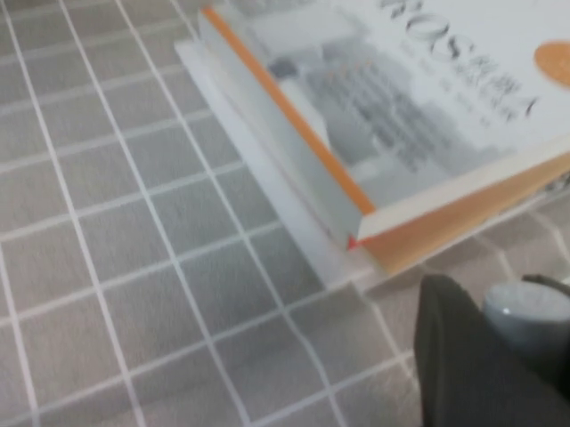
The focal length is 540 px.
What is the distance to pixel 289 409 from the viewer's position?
238mm

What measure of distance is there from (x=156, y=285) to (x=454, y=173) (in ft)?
0.525

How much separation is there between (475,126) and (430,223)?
57mm

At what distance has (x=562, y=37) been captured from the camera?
345 mm

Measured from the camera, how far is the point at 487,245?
29.8cm

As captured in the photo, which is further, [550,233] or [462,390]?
[550,233]

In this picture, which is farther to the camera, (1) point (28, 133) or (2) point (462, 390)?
(1) point (28, 133)

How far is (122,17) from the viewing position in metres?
0.408

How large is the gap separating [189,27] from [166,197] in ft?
0.537

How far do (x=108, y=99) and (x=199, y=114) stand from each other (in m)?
0.061

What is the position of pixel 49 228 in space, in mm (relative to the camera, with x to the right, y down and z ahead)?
(-122, 5, 290)

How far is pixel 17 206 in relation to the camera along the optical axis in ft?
0.978

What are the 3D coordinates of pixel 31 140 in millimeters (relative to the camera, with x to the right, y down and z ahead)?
(-149, -48, 328)

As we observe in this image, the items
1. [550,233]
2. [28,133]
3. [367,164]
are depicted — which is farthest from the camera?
[28,133]

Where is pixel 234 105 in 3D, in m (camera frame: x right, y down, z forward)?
(-0.028, -0.074, 0.349)

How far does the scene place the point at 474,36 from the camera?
0.340 m

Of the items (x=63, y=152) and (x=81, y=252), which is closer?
(x=81, y=252)

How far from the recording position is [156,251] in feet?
0.934

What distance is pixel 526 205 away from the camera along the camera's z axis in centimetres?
31.6

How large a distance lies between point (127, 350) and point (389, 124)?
6.91 inches

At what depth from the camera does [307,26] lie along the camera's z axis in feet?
1.115

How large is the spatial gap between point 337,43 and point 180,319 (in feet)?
0.626

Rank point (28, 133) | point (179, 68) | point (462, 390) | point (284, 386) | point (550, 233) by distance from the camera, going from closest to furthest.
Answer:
point (462, 390)
point (284, 386)
point (550, 233)
point (28, 133)
point (179, 68)
